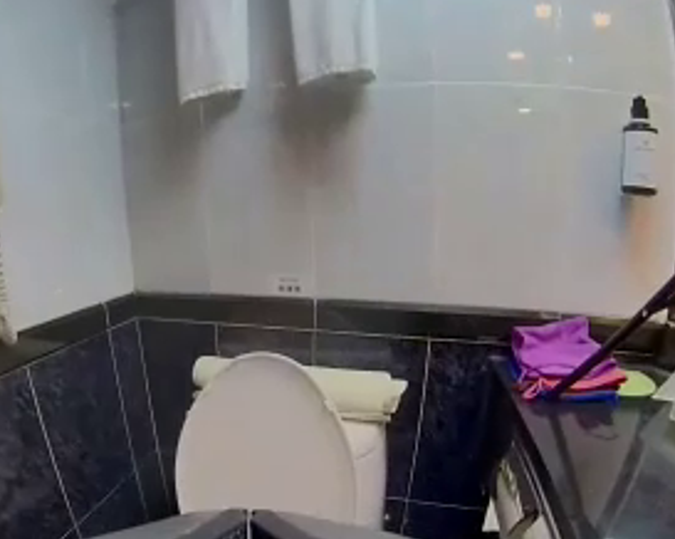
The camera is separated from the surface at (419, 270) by 72.2 cm.
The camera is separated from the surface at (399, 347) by 74.8 cm.
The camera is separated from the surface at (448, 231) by 70.2 cm.
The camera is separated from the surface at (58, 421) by 57.6 cm.
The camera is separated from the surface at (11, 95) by 48.7 cm.
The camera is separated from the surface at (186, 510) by 59.4 cm.
